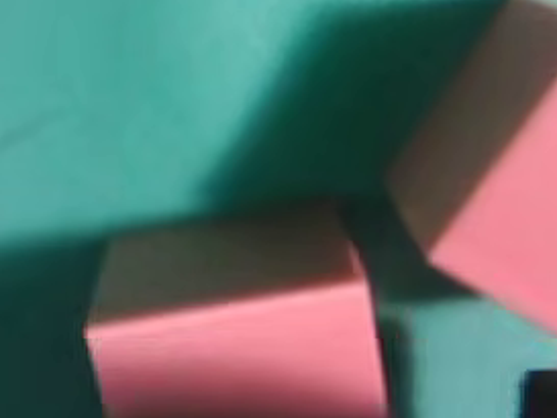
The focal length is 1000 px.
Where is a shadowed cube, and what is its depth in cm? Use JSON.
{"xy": [229, 327], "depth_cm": 10.6}
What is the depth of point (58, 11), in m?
0.13
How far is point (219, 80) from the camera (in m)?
0.13
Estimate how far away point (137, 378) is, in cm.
10.8
